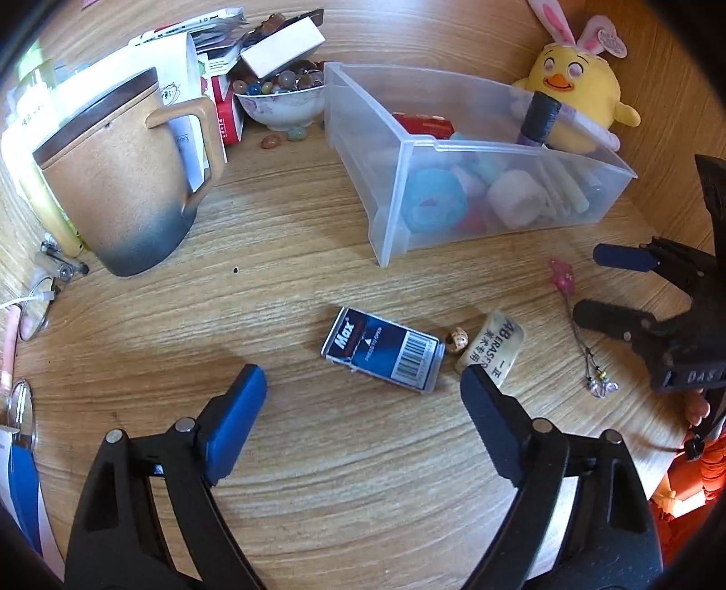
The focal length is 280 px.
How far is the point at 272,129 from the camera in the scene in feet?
0.794

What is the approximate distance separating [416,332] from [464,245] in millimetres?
77

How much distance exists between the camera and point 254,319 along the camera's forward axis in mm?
135

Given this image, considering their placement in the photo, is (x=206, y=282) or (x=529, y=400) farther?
(x=206, y=282)

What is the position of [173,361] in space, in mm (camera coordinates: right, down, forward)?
(-99, 36, 118)

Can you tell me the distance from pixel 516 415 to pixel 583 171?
0.554 feet

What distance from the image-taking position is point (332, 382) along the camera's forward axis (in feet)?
0.398

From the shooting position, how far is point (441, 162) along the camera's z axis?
105 mm

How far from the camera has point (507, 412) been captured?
0.242 feet

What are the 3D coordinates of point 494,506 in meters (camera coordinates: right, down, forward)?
(0.061, 0.099, 0.090)

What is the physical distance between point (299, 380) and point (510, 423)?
9.0 cm

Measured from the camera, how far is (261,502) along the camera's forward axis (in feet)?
0.291

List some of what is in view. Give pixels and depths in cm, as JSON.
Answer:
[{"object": "counter", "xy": [318, 490], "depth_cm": 9.4}, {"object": "eraser", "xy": [492, 347], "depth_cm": 12.2}, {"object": "blue staple box", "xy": [384, 353], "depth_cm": 12.3}, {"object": "small bead", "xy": [457, 338], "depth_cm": 12.8}]

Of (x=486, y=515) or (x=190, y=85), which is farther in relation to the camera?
(x=190, y=85)

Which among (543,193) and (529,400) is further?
(543,193)

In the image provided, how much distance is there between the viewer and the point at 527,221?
0.173 meters

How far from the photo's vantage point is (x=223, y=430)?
7.0 centimetres

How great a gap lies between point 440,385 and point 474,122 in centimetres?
28.0
